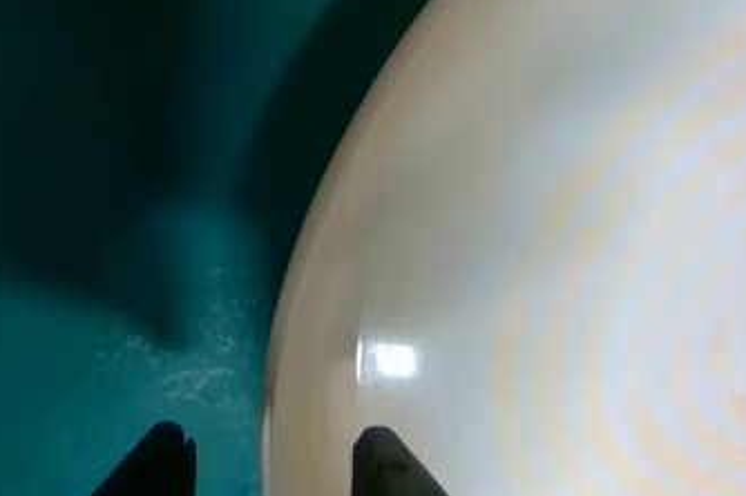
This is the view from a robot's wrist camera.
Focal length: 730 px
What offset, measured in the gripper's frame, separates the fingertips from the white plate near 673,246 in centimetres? right by 5.7 cm, then up by 2.2 cm, then forward by 1.8 cm
